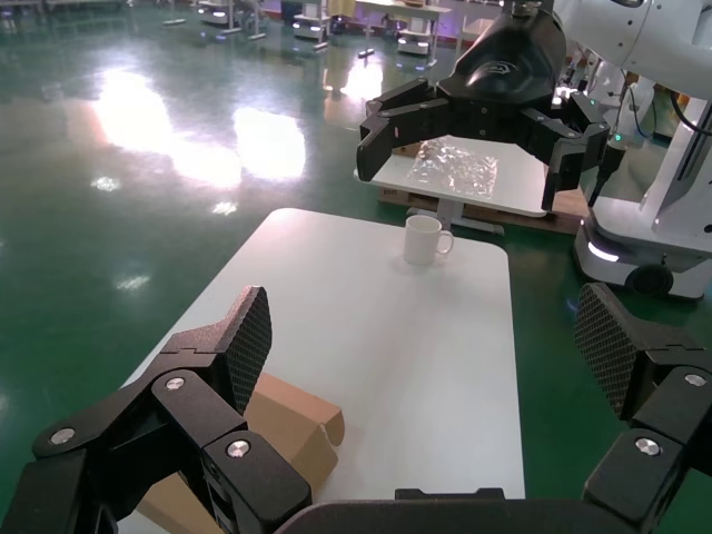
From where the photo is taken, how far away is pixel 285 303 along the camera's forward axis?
928 mm

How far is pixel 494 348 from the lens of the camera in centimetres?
83.6

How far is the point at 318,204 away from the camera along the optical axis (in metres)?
1.298

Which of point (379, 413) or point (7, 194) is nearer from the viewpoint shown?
point (379, 413)

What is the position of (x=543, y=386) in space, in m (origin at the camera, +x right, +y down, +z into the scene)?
(0.304, 0.194, 0.764)

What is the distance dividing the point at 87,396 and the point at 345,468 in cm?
39.8

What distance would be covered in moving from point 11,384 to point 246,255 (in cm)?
46.7

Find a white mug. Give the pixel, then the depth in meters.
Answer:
(423, 238), 1.022 meters

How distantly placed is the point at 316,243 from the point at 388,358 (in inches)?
15.75

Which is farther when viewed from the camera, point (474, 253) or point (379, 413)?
point (474, 253)

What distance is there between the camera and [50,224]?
1.154m

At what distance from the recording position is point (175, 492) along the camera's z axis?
51.5 cm

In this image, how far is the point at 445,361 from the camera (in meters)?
0.807

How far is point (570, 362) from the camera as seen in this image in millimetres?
812

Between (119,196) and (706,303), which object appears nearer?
(706,303)

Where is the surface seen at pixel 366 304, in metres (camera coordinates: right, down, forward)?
(0.021, 0.072, 0.932)

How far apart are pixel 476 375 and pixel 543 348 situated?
152 mm

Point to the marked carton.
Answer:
(279, 435)

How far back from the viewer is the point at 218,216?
1216 millimetres
